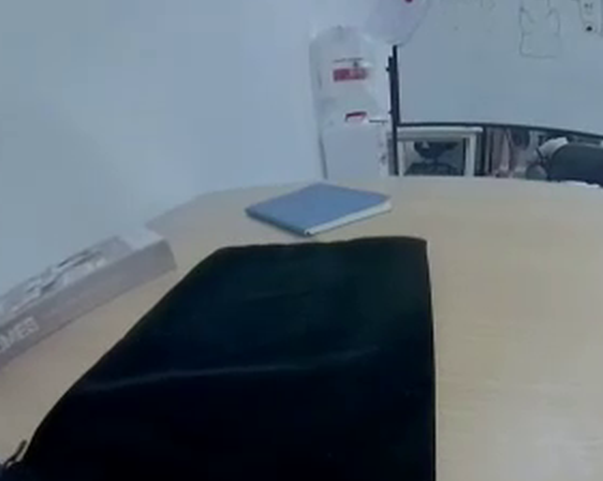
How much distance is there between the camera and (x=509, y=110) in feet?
4.17

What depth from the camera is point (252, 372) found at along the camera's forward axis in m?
0.19

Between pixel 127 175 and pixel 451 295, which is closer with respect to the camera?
pixel 451 295

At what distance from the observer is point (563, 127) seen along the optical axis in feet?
3.82

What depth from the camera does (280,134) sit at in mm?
1347

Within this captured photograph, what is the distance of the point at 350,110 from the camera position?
5.386 ft

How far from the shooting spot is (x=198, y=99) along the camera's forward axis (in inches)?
36.77

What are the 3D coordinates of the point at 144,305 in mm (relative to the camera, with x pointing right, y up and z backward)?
(-167, -61, -335)

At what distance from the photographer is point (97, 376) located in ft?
0.70

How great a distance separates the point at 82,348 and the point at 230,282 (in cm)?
15.9

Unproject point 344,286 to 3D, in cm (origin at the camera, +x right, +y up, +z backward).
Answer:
(3.5, -3.7, -26.5)

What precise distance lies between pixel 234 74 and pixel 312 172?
0.65 meters

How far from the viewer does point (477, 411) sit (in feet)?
0.44

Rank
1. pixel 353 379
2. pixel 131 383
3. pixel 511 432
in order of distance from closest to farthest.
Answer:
pixel 511 432, pixel 353 379, pixel 131 383

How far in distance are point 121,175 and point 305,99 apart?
3.505 feet

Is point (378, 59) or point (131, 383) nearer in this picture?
point (131, 383)

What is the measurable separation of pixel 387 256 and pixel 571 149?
1.48m

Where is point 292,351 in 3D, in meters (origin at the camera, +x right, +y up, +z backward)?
(-0.007, -0.069, -0.198)

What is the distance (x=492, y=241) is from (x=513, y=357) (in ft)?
0.65

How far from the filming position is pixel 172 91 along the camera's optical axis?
33.40 inches

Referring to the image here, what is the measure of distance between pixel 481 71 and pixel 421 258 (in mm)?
1405

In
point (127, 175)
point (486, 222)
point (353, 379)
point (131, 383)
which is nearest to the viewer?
point (353, 379)
